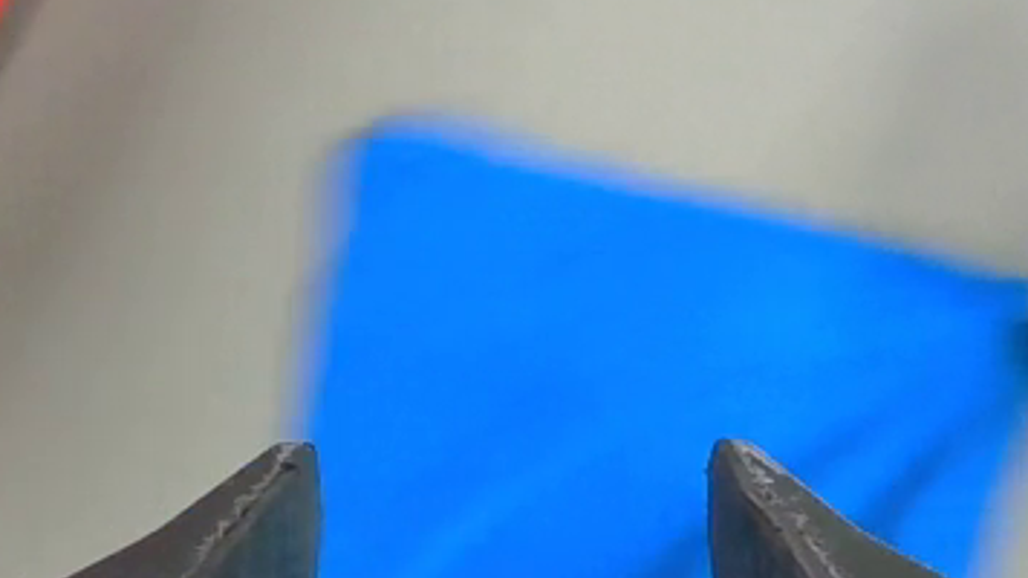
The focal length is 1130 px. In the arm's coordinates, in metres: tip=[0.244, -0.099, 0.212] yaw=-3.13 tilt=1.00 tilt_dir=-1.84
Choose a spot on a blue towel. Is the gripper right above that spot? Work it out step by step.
Blue towel: pixel (550, 336)
Spot straight below the gripper: (251, 438)
Gap right in the image: about 0.095 m
Gap up in the image: about 0.032 m
Image right, in the arm's axes = (cos(yaw), sin(yaw)) = (cos(-3.13), sin(-3.13)) = (-1.000, -0.012)
Image up, in the arm's axes = (-sin(yaw), cos(yaw)) = (0.012, -1.000)
Move = gap right * image right + gap up * image up = 0.095 * (-1.000, -0.012) + 0.032 * (0.012, -1.000) = (-0.095, -0.033) m
New position = tip + move = (0.244, -0.099) + (-0.095, -0.033) = (0.149, -0.132) m
Length of the move = sqrt((-0.095)^2 + (-0.033)^2) = 0.101 m
Lined up (within 0.02 m)? 0.101 >= 0.02, so no
